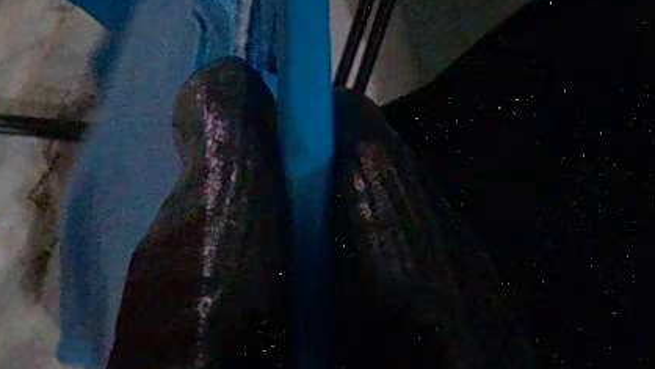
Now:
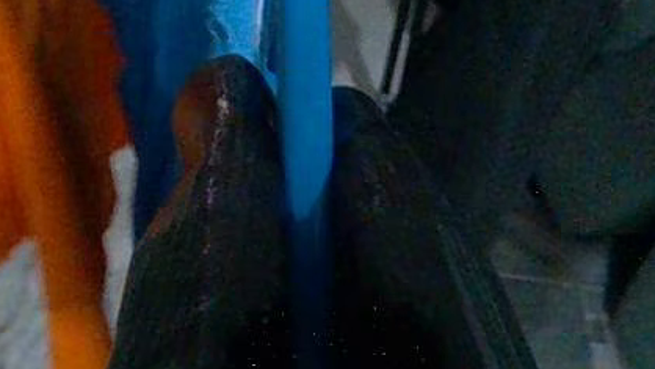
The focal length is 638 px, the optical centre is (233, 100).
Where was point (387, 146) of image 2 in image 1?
on the gripper
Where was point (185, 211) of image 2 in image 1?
on the gripper
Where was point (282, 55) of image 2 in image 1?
on the gripper
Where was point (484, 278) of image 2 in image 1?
on the gripper
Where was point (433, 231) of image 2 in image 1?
on the gripper
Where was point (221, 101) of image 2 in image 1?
on the gripper
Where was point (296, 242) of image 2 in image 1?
on the gripper
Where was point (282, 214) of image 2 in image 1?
on the gripper
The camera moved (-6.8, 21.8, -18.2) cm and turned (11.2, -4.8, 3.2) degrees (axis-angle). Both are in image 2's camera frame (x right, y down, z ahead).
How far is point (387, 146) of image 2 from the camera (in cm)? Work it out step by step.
Same point in image 1: it moves with the camera, so can't triangulate
Depth ≈ 7.1 cm
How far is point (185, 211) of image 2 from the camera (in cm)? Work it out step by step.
Same point in image 1: it moves with the camera, so can't triangulate
Depth ≈ 6.4 cm
